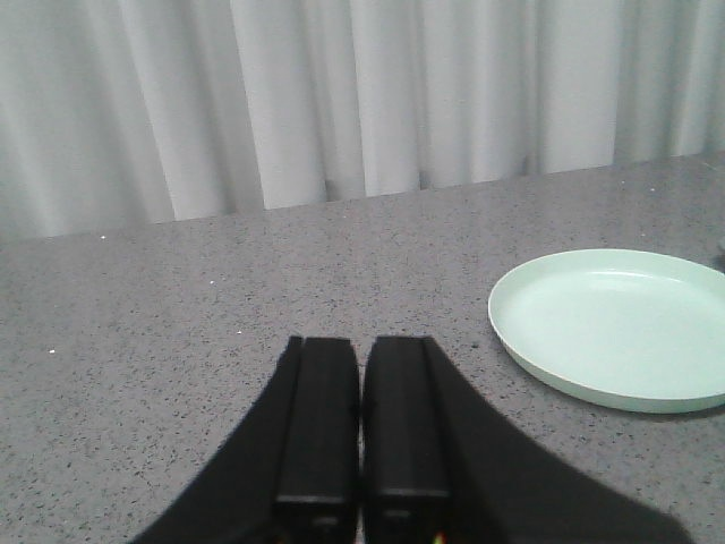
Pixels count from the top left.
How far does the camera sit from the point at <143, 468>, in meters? It's roughly 0.333 m from the lens.
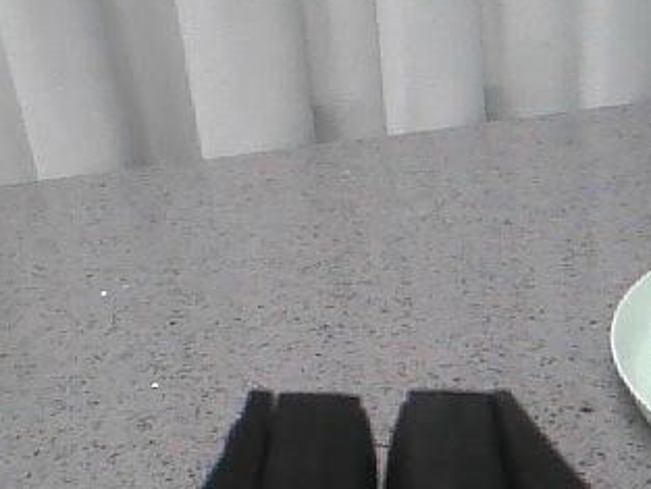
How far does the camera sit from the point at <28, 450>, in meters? It's roughly 0.432 m from the lens.
